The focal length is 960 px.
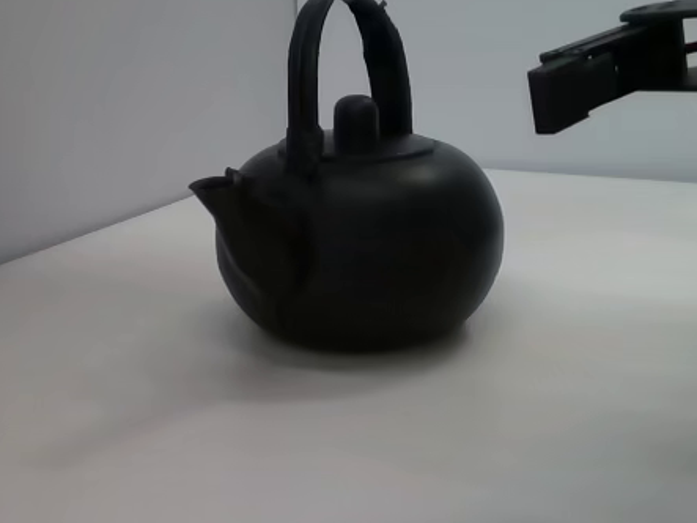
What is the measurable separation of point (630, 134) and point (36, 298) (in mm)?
485

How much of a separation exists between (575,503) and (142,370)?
19.7 centimetres

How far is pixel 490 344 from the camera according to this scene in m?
0.442

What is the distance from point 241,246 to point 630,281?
239 mm

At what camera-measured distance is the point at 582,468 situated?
33.1 centimetres

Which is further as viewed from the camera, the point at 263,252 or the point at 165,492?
the point at 263,252

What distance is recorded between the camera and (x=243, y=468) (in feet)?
1.091

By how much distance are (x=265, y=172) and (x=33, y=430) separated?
144 millimetres

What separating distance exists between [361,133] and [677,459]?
0.618ft

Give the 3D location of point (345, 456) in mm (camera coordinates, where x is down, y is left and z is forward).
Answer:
(69, 1, 341)

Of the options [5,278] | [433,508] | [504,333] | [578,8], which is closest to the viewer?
[433,508]

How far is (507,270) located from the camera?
548mm

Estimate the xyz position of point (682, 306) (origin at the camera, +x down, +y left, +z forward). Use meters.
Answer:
(0.023, -0.166, 0.488)

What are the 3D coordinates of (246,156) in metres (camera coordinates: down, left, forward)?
(-0.088, 0.086, 0.804)

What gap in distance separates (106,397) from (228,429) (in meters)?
0.061

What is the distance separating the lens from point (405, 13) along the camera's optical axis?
812mm

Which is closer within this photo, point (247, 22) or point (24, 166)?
point (24, 166)

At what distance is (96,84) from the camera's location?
628 mm

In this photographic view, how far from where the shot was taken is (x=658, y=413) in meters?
0.372

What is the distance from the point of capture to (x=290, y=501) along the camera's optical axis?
0.312 metres

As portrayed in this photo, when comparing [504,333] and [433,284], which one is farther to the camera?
[504,333]

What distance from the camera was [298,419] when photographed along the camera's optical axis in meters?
0.369

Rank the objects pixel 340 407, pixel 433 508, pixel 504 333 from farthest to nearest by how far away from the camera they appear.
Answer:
pixel 504 333 > pixel 340 407 > pixel 433 508
